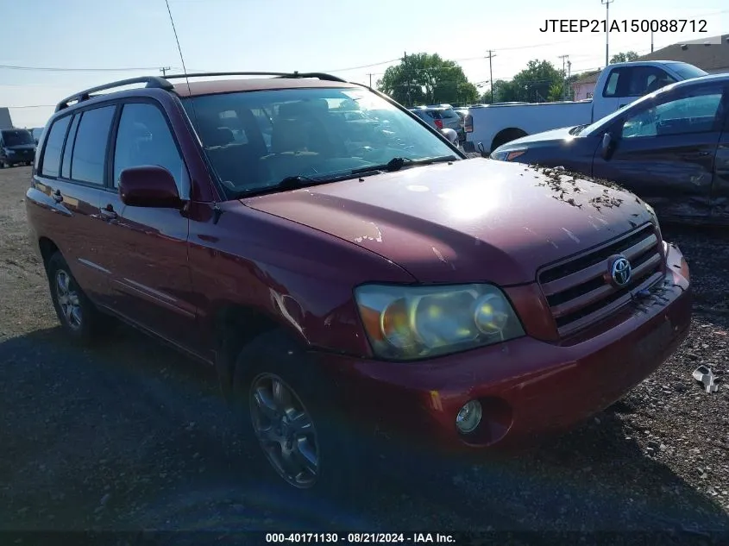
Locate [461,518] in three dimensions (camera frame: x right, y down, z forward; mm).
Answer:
(403, 1017, 2533)

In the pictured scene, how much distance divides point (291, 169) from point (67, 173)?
7.35 feet

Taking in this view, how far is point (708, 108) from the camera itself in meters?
5.80

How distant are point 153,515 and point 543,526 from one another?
1.68m

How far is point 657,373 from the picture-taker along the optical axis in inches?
141

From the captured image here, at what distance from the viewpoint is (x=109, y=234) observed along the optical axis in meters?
3.73

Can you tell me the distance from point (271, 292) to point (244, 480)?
108 centimetres

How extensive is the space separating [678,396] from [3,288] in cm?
679

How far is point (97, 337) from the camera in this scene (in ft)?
15.6

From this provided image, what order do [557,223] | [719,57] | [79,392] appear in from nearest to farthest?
1. [557,223]
2. [79,392]
3. [719,57]

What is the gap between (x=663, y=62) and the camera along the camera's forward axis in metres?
10.6

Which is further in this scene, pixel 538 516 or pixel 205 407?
pixel 205 407

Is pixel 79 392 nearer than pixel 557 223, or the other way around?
pixel 557 223

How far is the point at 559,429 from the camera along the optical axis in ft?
7.34

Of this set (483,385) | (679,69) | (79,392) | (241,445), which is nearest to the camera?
(483,385)

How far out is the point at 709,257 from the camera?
213 inches

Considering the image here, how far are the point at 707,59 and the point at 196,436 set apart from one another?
44379 millimetres

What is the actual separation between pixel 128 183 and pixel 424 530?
6.68ft

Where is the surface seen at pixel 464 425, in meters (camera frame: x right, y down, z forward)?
(0.35, 0.53, 2.11)

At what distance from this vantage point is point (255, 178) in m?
3.00

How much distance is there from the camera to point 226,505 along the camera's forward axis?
2760 mm

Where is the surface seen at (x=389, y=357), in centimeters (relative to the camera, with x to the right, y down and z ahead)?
(9, 29, 209)

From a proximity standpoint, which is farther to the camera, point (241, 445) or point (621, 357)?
point (241, 445)
